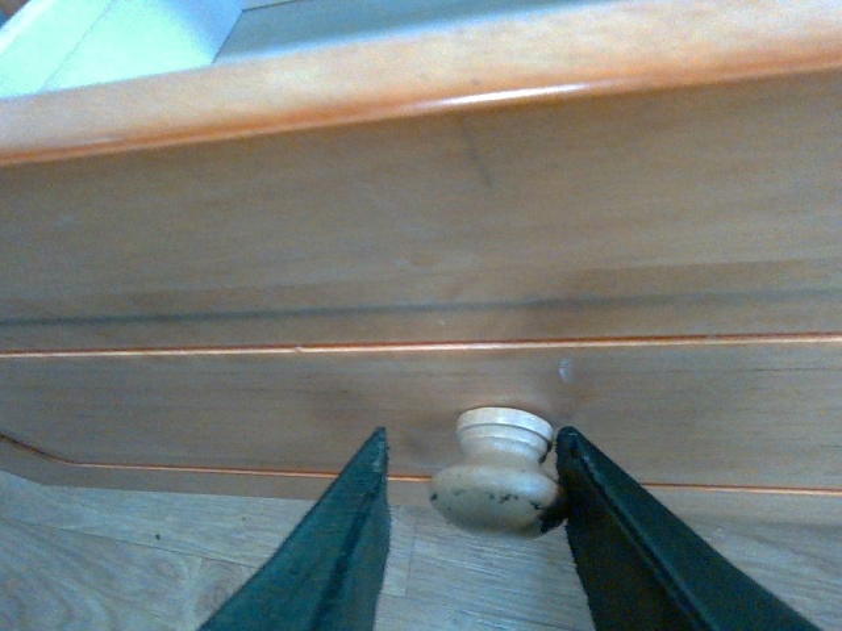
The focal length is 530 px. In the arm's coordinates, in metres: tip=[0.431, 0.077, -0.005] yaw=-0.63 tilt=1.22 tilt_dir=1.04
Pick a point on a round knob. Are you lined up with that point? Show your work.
Round knob: at (497, 489)
Spot straight below the gripper: (463, 439)
Offset right in the image ≈ 0.007 m
Offset up in the image ≈ -0.013 m
Image right, in the arm's axes = (cos(yaw), sin(yaw)) = (cos(-0.63), sin(-0.63)) = (0.808, -0.589)
Image up, in the arm's axes = (-sin(yaw), cos(yaw)) = (0.589, 0.808)
Move = offset right * image right + offset up * image up = 0.007 * (0.808, -0.589) + (-0.013) * (0.589, 0.808) = (-0.002, -0.015) m
New position = tip + move = (0.431, 0.077) + (-0.002, -0.015) = (0.429, 0.062) m
Length of the move = sqrt((-0.002)^2 + (-0.015)^2) = 0.015 m
Lined up (within 0.02 m)? 0.015 < 0.02, so yes
